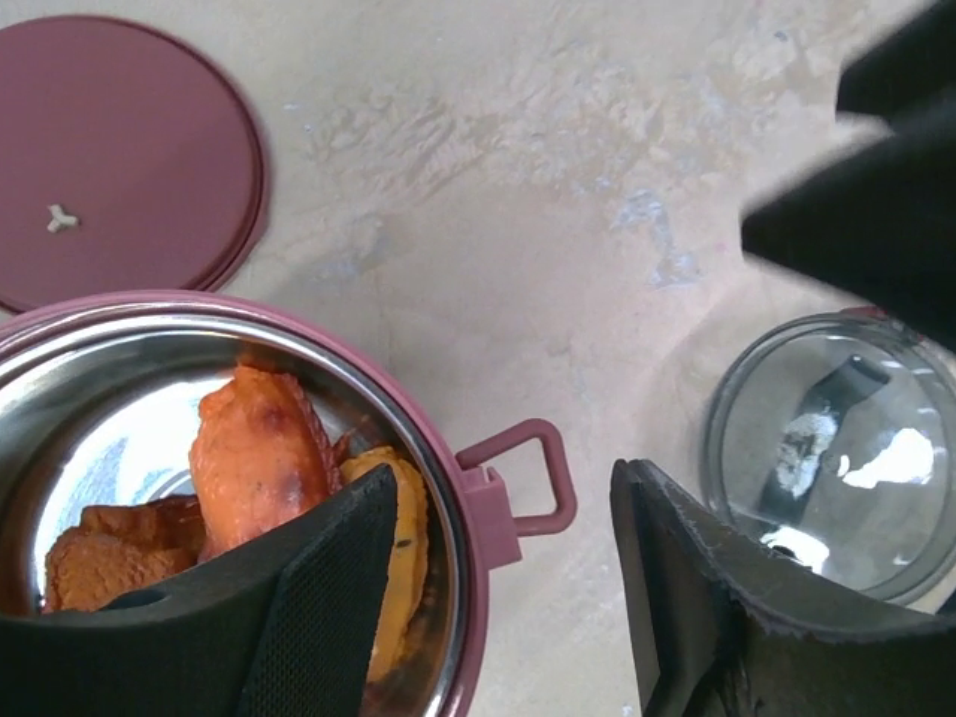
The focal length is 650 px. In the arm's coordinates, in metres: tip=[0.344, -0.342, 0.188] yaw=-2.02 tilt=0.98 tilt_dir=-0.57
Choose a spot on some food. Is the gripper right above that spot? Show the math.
Food: at (129, 545)
Going straight down, the gripper lands at: (510, 464)
Error right in the picture ~ -0.095 m
Error up in the picture ~ -0.022 m
Picture right, in the arm's axes = (cos(yaw), sin(yaw)) = (cos(-2.02), sin(-2.02)) = (-0.434, -0.901)
Picture up, in the arm's axes = (-sin(yaw), cos(yaw)) = (0.901, -0.434)
Move = error right * picture right + error up * picture up = -0.095 * (-0.434, -0.901) + (-0.022) * (0.901, -0.434) = (0.021, 0.095) m
Target = tip + move = (0.344, -0.342) + (0.021, 0.095) = (0.365, -0.247) m
Distance to move = sqrt(0.021**2 + 0.095**2) = 0.097 m
Lined up (within 0.02 m)? 0.097 >= 0.02, so no
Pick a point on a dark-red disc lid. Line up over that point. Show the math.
Dark-red disc lid: at (85, 148)
Going straight down, the gripper lands at: (510, 464)
Error right in the picture ~ -0.173 m
Error up in the picture ~ 0.132 m
Picture right, in the arm's axes = (cos(yaw), sin(yaw)) = (cos(-2.02), sin(-2.02)) = (-0.434, -0.901)
Picture up, in the arm's axes = (-sin(yaw), cos(yaw)) = (0.901, -0.434)
Move = error right * picture right + error up * picture up = -0.173 * (-0.434, -0.901) + 0.132 * (0.901, -0.434) = (0.194, 0.099) m
Target = tip + move = (0.344, -0.342) + (0.194, 0.099) = (0.538, -0.243) m
Distance to move = sqrt(0.194**2 + 0.099**2) = 0.218 m
Lined up before moving (within 0.02 m)? 0.218 >= 0.02, so no
